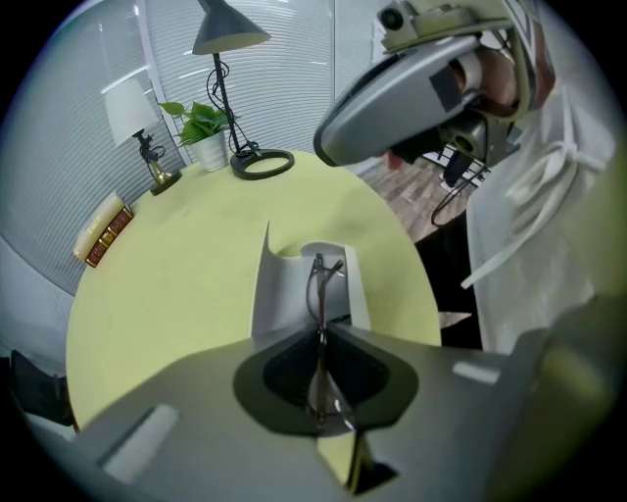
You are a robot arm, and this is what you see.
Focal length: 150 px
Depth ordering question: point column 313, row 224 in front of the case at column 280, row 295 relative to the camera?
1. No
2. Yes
1. No

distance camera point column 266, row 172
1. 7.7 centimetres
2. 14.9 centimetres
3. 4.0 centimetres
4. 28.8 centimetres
4. 28.8 centimetres

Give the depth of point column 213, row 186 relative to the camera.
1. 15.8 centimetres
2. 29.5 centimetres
2. 29.5 centimetres

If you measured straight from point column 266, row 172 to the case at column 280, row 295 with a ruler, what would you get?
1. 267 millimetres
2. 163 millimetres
1. 267 millimetres

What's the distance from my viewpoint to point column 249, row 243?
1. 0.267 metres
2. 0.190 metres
2. 0.190 metres

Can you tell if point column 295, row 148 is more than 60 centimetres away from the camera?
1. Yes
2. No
1. Yes

